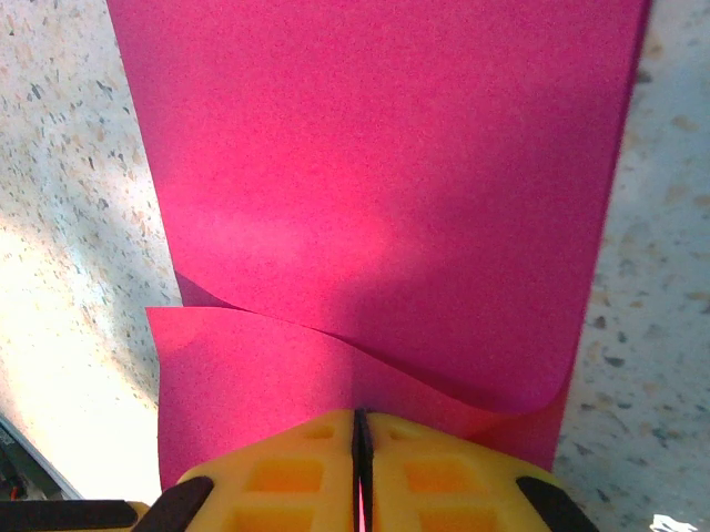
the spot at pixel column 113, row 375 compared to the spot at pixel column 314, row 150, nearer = the spot at pixel column 314, row 150
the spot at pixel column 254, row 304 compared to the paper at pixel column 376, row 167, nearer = the paper at pixel column 376, row 167
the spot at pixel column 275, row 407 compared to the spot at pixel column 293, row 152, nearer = the spot at pixel column 293, row 152
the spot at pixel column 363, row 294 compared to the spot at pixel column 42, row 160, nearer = the spot at pixel column 363, row 294
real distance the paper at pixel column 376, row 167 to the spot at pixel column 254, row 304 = 2 inches
